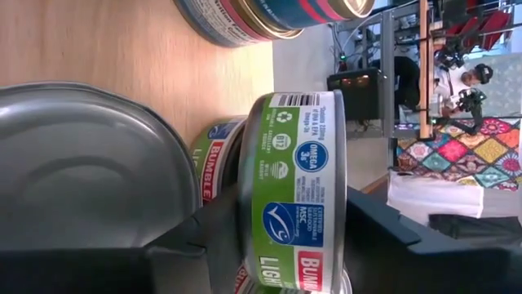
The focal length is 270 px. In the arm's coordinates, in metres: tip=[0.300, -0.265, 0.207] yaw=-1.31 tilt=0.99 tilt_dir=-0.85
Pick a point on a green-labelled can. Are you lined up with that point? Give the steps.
Green-labelled can: at (298, 164)
Where the gripper would land if it went straight down: (216, 184)
Error right in the picture ≈ -0.023 m, ignoring height (the point only appears right of the landing spot because of the viewpoint)
Error up in the picture ≈ 0.012 m
Picture right, in the arm's axes = (cos(yaw), sin(yaw)) = (cos(-1.31), sin(-1.31)) = (0.258, -0.966)
Picture up, in the arm's axes = (-sin(yaw), cos(yaw)) = (0.966, 0.258)
Move = error right × picture right + error up × picture up = -0.023 × (0.258, -0.966) + 0.012 × (0.966, 0.258) = (0.006, 0.025) m
Goal = tip + move = (0.300, -0.265) + (0.006, 0.025) = (0.306, -0.240) m
Distance to move = √(0.006² + 0.025²) = 0.026 m
Lined up (within 0.02 m)? 0.026 ≥ 0.02, so no
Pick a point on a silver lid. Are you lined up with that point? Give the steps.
Silver lid: at (82, 172)
Where the gripper would land if it went straight down: (216, 184)
Error right in the picture ≈ -0.055 m
Error up in the picture ≈ 0.008 m
Picture right, in the arm's axes = (cos(yaw), sin(yaw)) = (cos(-1.31), sin(-1.31)) = (0.258, -0.966)
Picture up, in the arm's axes = (-sin(yaw), cos(yaw)) = (0.966, 0.258)
Move = error right × picture right + error up × picture up = -0.055 × (0.258, -0.966) + 0.008 × (0.966, 0.258) = (-0.006, 0.055) m
Goal = tip + move = (0.300, -0.265) + (-0.006, 0.055) = (0.294, -0.210) m
Distance to move = √((-0.006)² + 0.055²) = 0.055 m
Lined up (within 0.02 m)? 0.055 ≥ 0.02, so no
